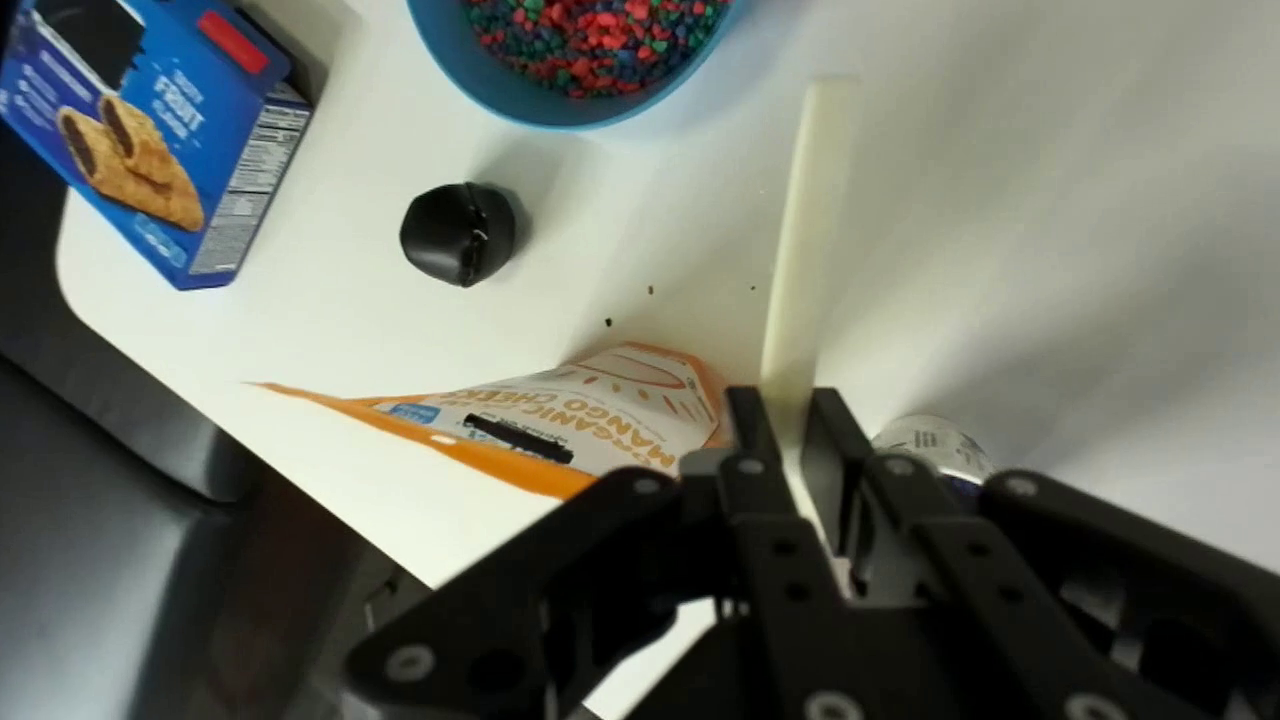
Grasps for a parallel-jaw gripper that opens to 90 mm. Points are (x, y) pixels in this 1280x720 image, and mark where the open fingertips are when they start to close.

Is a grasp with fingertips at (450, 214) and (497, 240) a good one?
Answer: No

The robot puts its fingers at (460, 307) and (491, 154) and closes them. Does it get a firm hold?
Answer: Yes

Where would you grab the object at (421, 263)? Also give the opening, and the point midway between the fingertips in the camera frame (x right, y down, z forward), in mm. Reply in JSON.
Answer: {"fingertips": [[462, 165], [481, 300]], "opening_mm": 75, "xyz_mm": [-97, -73, 412]}

